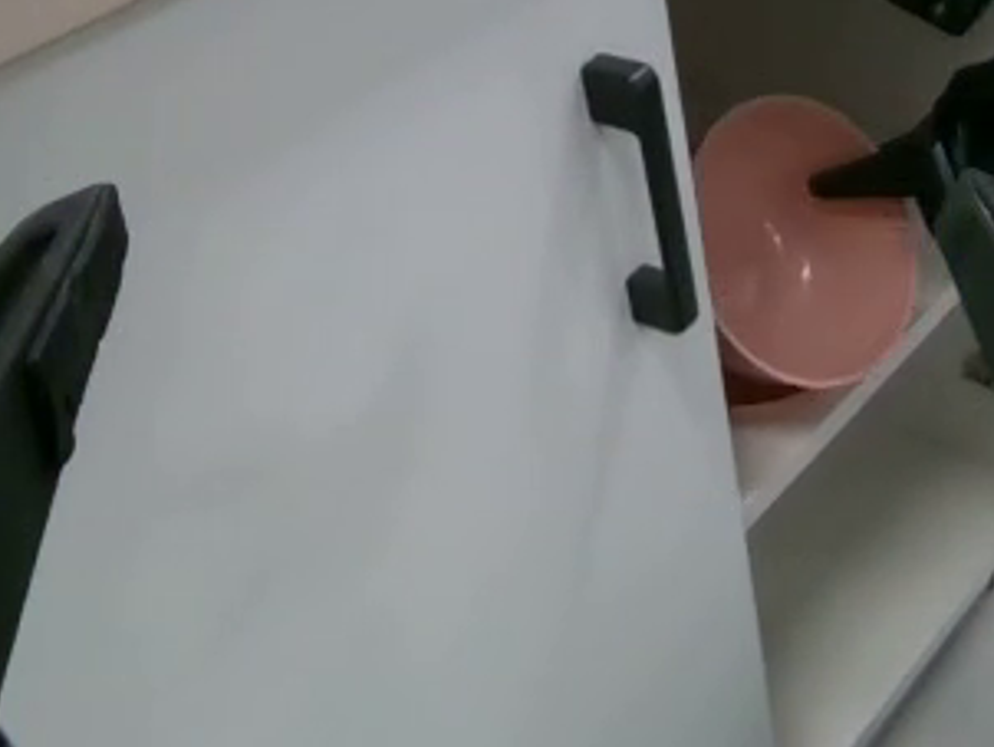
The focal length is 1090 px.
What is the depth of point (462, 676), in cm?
35.5
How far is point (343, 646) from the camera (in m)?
0.31
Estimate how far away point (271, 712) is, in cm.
30.1
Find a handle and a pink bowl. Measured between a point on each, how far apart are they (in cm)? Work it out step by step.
Handle: at (623, 97), depth ≈ 33.5 cm
Pink bowl: at (808, 255), depth ≈ 57.5 cm
Gap across the image ≈ 13.9 cm
Depth gap = 57.5 - 33.5 = 24.0 cm
Straight-line distance = √(gap across the image² + depth gap²) = √(13.9² + 24.0²) = 27.7 cm
